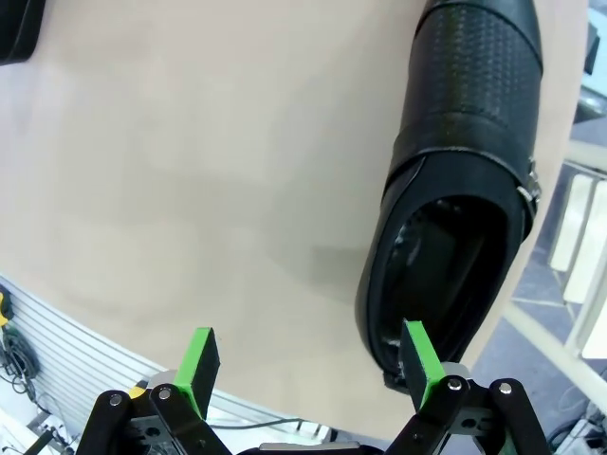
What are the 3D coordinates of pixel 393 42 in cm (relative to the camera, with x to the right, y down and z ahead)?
(5.8, -12.4, 19.3)

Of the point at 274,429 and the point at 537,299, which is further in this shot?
the point at 537,299

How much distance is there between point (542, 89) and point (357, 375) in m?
0.27

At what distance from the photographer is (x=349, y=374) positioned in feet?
0.91

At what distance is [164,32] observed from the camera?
0.22 metres

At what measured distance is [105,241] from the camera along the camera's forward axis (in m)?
0.29

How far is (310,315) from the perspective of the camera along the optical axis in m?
0.27

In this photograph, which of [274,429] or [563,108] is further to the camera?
[274,429]

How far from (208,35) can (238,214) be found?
0.14 metres

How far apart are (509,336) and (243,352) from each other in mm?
1265

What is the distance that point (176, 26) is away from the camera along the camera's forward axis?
215 millimetres

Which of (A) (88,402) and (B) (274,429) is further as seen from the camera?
(A) (88,402)

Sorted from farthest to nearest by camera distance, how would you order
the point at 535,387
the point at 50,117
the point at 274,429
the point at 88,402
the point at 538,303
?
1. the point at 535,387
2. the point at 538,303
3. the point at 88,402
4. the point at 274,429
5. the point at 50,117

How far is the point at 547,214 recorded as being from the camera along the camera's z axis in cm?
99.6

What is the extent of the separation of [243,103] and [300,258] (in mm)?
118

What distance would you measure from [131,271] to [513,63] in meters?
0.33

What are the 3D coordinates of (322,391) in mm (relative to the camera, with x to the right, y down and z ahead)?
(18, 141, 289)

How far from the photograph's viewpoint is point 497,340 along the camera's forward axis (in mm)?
1170

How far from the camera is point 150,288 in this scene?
0.960ft

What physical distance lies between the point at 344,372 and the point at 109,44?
0.35 meters

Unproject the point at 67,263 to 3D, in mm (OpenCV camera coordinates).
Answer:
(-254, 31, 312)

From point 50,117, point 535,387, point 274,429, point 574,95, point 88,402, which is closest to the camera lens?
point 574,95

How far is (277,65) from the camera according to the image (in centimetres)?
21.3
